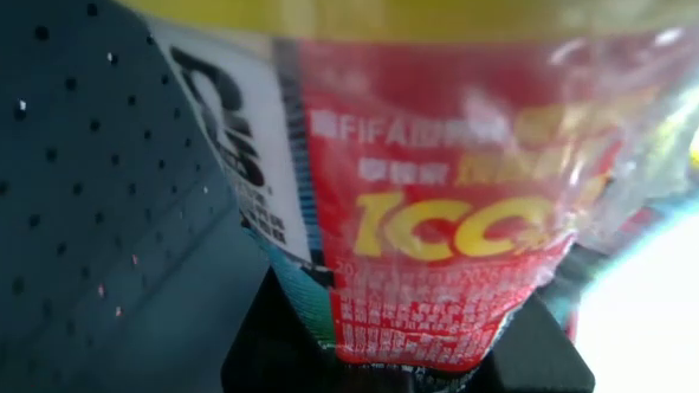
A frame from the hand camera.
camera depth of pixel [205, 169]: 291 mm
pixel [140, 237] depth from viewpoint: 245 mm
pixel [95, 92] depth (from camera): 177 mm
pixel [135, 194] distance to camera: 227 mm
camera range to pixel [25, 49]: 145 mm
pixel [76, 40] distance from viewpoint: 160 mm
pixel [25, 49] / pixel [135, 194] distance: 99 mm
